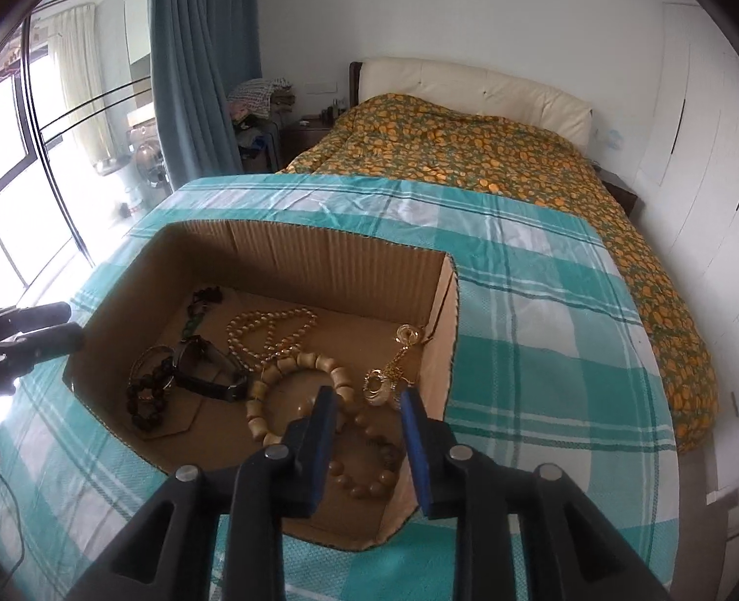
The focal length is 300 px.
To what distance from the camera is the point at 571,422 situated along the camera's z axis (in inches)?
8.15

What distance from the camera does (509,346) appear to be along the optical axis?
26.8 centimetres

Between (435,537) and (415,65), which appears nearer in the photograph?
(435,537)

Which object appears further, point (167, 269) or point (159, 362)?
point (167, 269)

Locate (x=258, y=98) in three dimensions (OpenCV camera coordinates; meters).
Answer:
(-0.780, -1.448, 1.682)

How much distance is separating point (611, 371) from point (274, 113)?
2.381m

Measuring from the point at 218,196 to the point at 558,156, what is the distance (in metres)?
1.904

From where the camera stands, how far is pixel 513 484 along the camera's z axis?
0.206 feet

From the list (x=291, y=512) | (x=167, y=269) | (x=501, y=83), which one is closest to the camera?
(x=291, y=512)

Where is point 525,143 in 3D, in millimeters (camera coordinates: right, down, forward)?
(967, -987, 1505)

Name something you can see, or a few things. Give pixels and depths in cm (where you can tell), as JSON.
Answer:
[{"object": "black bead bracelet", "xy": [145, 401]}, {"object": "open cardboard box", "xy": [324, 255], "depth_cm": 24.6}, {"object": "brown bead bracelet", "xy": [373, 475]}]

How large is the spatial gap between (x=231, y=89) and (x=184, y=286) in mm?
2301

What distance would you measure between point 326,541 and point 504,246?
391mm

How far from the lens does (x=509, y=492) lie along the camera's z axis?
0.061 meters

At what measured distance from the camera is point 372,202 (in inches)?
17.90

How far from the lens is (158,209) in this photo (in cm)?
50.2

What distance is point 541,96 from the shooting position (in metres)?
1.435

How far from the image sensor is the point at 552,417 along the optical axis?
0.213m
